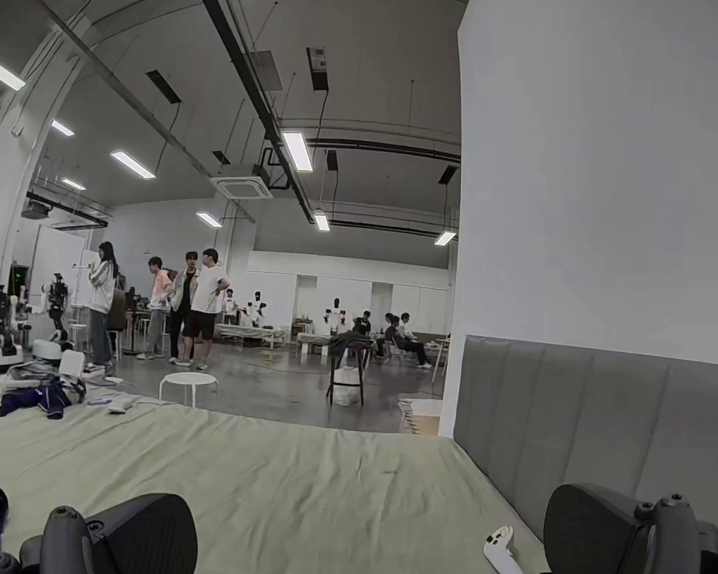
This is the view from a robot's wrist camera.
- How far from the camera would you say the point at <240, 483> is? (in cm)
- 54.8 cm.
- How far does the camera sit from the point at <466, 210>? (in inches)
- It's about 58.5 in away.
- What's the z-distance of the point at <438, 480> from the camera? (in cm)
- Maybe 65.2 cm.
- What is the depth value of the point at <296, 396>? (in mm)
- 3290 mm from the camera.
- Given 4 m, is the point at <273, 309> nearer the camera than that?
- No.
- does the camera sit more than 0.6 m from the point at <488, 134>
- Yes.
